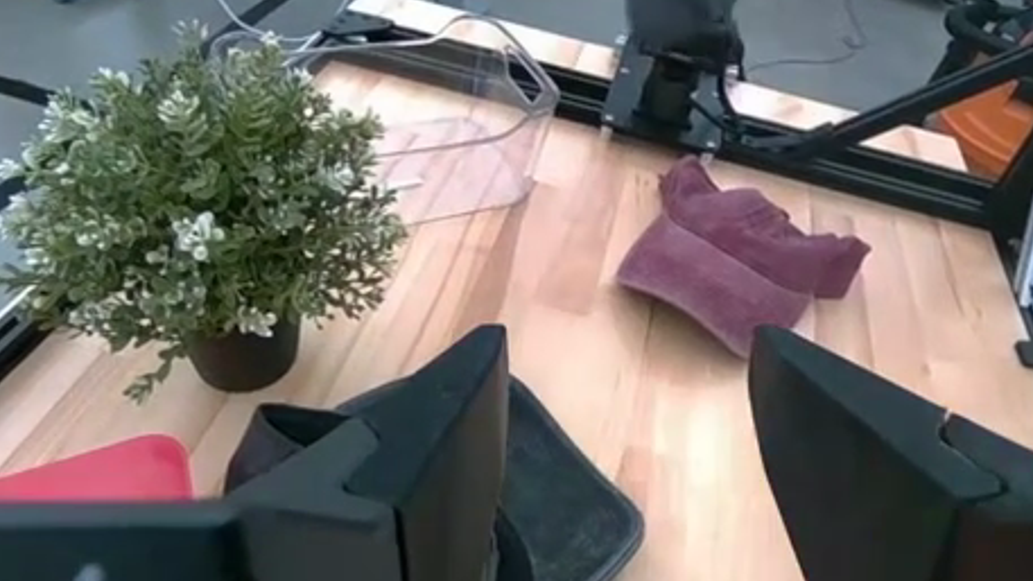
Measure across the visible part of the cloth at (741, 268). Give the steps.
Physical span ≈ 14.8 cm
Edges: (652, 224), (810, 302)
Span in the image = √((810 − 652)² + (302 − 224)²) = 176 px
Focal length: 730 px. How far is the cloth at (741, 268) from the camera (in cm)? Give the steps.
Distance from the camera = focal length × physical span ÷ span in the image = 730 × 14.8 ÷ 176 = 61.4 cm
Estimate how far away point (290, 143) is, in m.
0.41
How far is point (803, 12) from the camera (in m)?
3.55
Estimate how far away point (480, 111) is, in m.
0.78
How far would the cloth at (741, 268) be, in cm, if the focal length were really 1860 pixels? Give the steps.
Distance from the camera = focal length × physical span ÷ span in the image = 1860 × 14.8 ÷ 176 = 156.4 cm
